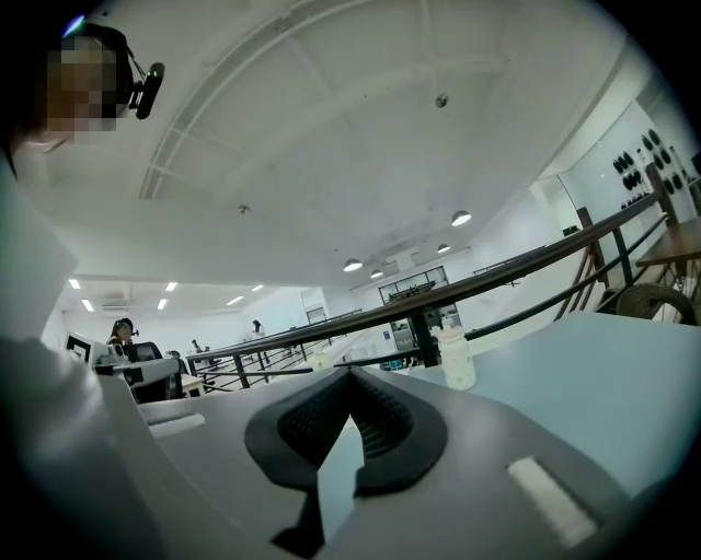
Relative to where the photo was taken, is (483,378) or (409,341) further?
(409,341)

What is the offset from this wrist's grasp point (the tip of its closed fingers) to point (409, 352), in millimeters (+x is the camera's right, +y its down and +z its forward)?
(280, 267, 594)

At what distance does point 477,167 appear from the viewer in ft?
10.060

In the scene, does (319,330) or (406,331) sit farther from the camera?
(406,331)

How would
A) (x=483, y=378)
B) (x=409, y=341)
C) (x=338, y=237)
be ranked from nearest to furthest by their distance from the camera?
(x=483, y=378) < (x=338, y=237) < (x=409, y=341)

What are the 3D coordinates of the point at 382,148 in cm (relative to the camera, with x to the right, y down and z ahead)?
(63.5, -256.0, 259.6)

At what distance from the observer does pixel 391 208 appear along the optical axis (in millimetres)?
4486

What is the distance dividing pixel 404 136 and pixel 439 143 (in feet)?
2.932

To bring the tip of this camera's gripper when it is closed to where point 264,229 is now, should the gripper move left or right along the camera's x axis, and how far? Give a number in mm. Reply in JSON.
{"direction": "left", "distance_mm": 1892}

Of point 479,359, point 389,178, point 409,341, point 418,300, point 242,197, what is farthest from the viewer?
point 409,341

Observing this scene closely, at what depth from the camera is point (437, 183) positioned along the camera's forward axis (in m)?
3.757

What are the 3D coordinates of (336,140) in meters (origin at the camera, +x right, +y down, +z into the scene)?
(-0.207, -2.374, 2.248)

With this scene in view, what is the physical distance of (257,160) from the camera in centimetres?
207.6

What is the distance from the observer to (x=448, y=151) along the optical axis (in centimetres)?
275.9

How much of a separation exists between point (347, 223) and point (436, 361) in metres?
4.500

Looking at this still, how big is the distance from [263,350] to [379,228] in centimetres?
511.4

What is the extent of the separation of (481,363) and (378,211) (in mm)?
4684

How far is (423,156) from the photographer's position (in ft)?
9.532

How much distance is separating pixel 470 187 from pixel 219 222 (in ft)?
20.843

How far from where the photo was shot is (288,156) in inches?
88.56

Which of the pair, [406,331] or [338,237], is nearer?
[338,237]

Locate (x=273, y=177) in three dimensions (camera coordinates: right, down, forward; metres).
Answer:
(-1.351, -1.877, 2.504)

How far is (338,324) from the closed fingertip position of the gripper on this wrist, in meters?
0.693

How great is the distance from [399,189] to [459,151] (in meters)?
1.729

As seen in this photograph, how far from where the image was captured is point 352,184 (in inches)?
131.23

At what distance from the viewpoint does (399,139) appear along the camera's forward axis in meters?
2.443

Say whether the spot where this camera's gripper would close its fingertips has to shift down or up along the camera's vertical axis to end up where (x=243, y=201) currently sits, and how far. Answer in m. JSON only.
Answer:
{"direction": "up", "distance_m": 1.601}
